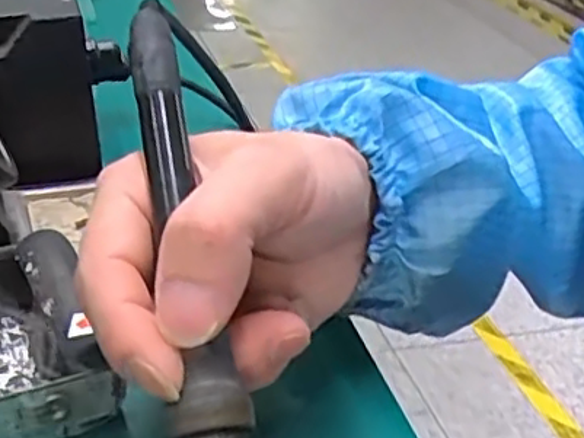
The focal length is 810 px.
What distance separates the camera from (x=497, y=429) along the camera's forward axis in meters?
1.332

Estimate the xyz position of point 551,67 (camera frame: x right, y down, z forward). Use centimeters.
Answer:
(12.4, -7.3, 39.6)

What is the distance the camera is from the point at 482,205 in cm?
27.4

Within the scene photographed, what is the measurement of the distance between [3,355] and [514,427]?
117.3 cm

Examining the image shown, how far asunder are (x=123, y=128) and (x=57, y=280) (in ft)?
0.702

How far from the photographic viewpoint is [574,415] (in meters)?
1.379

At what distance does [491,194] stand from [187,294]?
0.123 metres

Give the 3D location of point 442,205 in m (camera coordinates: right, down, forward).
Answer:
(0.050, -0.004, 0.273)

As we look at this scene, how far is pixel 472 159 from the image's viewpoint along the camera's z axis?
10.60 inches

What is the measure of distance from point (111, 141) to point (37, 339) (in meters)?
0.209

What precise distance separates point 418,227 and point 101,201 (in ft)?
0.350

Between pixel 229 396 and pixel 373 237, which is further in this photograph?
pixel 373 237

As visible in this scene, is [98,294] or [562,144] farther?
[562,144]

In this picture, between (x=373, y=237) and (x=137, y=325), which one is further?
(x=373, y=237)

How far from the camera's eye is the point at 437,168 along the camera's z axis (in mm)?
268

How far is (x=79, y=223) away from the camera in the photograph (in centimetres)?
36.1

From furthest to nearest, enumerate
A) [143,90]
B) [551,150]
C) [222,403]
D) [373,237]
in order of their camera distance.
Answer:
[551,150] > [373,237] > [143,90] > [222,403]

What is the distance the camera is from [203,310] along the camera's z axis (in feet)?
0.645

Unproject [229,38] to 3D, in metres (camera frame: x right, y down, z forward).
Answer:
(-0.214, -0.612, 2.739)

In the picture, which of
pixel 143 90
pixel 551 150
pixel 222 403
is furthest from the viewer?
pixel 551 150

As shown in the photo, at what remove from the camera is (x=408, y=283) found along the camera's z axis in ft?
0.933

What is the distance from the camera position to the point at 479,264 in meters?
0.301
